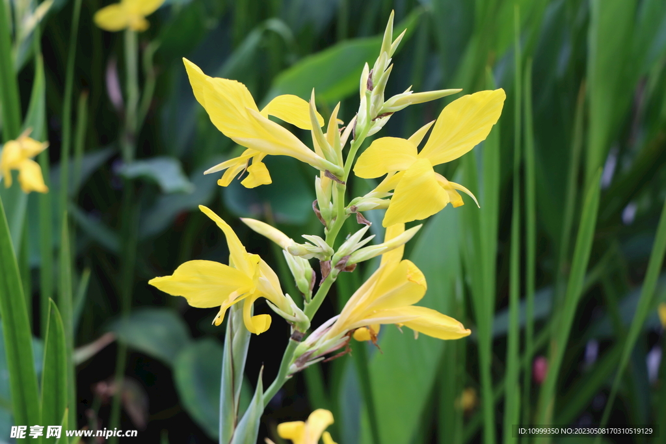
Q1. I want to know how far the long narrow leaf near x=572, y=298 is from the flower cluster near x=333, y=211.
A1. 286 mm or so.

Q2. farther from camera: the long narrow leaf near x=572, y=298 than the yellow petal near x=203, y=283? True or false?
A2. True

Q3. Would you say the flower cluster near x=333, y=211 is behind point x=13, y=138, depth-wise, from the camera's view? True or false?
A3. False

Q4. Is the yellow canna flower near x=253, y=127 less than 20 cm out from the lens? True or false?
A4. False

